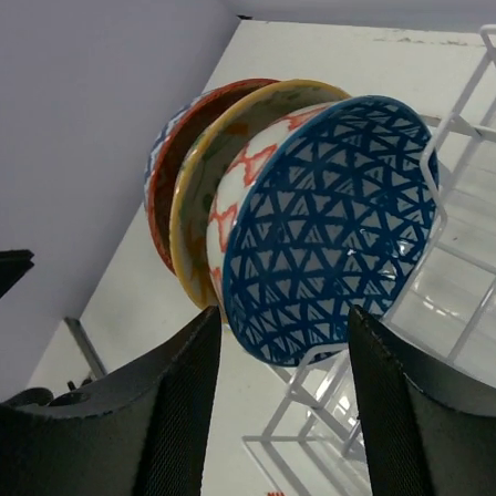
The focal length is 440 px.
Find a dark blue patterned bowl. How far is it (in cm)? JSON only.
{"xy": [329, 236], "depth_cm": 23.2}
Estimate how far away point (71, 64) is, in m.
0.758
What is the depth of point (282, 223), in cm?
22.1
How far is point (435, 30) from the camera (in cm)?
55.3
